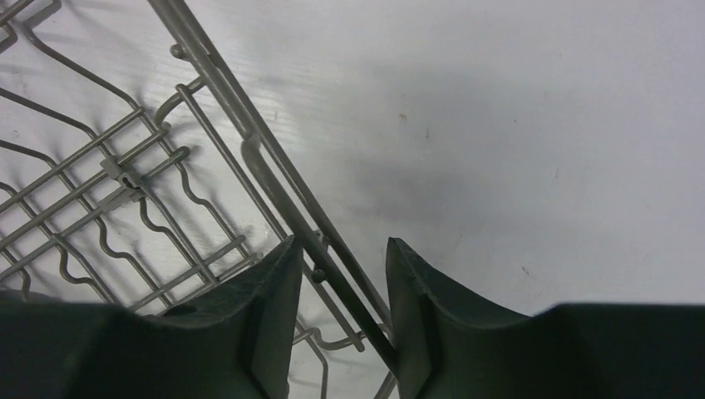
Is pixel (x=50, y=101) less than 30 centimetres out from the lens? yes
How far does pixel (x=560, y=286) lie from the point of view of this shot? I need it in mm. Around 220 millimetres.
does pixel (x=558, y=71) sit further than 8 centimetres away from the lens yes
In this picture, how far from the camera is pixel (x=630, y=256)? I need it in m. Its depth is about 0.217 metres.
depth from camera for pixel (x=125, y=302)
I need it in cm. Roughly 21.6 centimetres from the viewpoint.
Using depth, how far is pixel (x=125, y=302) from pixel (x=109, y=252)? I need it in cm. Approximately 3.3 centimetres.
